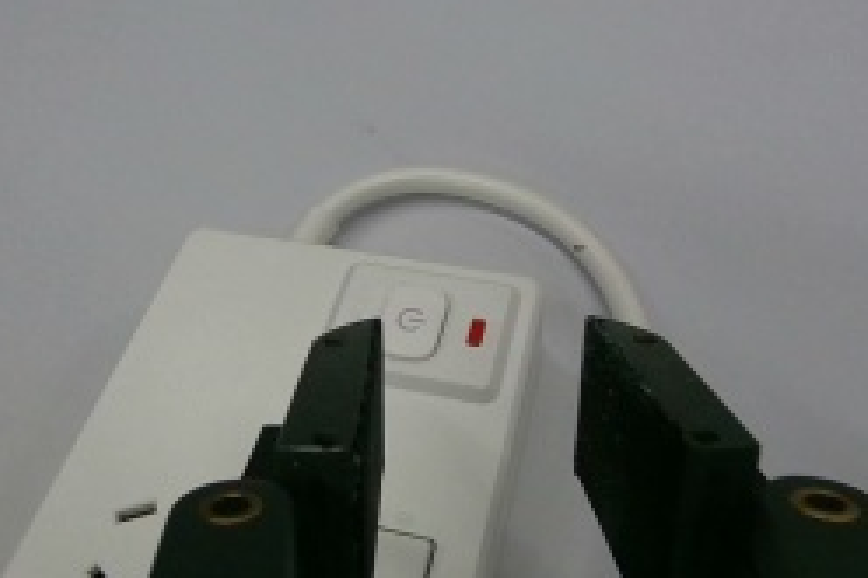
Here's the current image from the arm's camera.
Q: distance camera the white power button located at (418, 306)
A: 16.0 cm
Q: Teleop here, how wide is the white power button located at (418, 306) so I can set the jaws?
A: 1.2 cm
